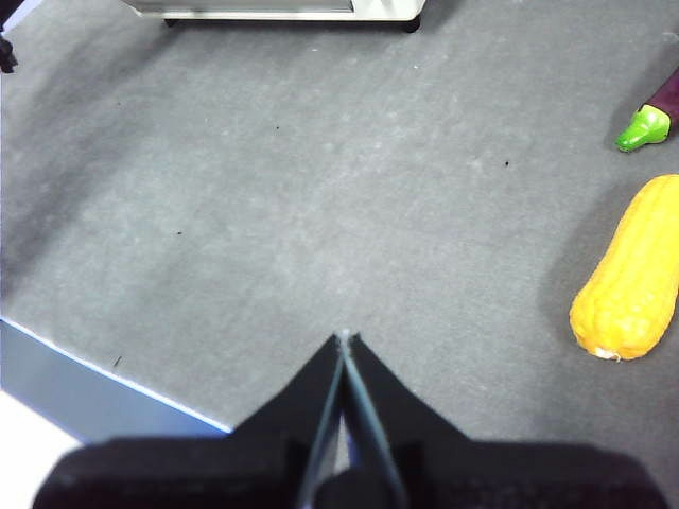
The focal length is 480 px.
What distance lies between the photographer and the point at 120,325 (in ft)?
1.224

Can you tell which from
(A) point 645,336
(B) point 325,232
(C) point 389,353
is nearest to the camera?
(A) point 645,336

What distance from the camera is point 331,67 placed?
0.478m

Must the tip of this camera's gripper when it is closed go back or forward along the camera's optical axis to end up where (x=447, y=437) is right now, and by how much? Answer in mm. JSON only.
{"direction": "back", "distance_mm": 54}

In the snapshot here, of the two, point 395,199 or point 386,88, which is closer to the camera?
point 395,199

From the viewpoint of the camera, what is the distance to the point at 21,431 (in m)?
0.343

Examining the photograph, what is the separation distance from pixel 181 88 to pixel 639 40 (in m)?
0.440

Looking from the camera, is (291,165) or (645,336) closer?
(645,336)

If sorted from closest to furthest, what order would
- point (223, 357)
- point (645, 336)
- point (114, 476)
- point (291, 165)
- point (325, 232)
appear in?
point (114, 476), point (645, 336), point (223, 357), point (325, 232), point (291, 165)

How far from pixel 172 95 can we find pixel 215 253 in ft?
0.755

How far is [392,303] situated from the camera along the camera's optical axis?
1.071 feet

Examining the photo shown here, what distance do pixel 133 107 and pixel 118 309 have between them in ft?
0.836

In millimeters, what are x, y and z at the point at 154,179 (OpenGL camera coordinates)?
(-184, 70, -455)

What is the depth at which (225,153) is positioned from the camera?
0.450 metres

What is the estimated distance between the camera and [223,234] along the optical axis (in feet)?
1.302

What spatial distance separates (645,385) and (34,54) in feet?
2.573

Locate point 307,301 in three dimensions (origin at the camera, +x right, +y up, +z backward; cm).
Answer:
(-3.0, -3.5, -34.4)

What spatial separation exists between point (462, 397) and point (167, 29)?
56.2cm

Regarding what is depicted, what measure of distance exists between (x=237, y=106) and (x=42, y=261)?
9.07 inches

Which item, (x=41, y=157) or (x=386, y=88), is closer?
(x=386, y=88)

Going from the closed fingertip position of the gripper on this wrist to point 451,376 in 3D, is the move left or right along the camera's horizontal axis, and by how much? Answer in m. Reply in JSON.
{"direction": "right", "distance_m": 0.063}

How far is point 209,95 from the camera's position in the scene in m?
0.502

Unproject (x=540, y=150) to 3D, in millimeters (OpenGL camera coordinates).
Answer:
(146, 78, -364)

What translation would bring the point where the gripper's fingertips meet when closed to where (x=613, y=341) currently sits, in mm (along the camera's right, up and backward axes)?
(136, -20, -113)

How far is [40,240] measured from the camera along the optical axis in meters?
0.448

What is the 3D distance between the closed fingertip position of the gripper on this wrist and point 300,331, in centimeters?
20.3

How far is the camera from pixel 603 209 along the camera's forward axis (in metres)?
0.325
